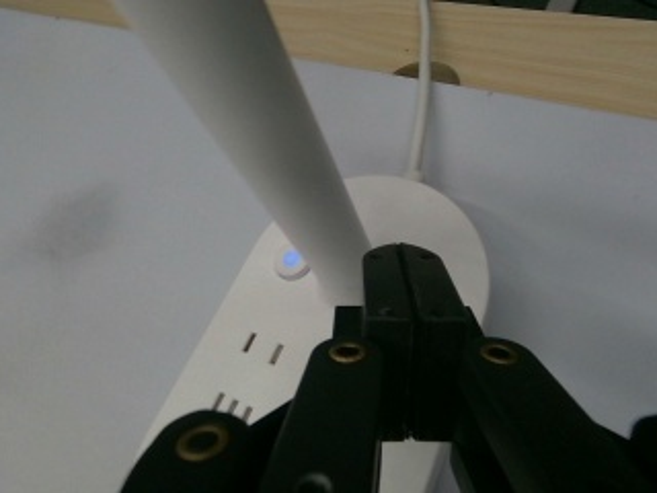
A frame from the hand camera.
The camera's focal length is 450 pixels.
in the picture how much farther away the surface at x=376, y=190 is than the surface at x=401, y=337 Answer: 115 millimeters
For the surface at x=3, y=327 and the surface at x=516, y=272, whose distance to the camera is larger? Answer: The surface at x=3, y=327
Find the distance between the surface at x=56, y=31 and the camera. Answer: 410 millimeters
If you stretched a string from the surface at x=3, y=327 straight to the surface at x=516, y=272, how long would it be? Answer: 270 millimeters
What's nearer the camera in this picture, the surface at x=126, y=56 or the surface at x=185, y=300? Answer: The surface at x=185, y=300
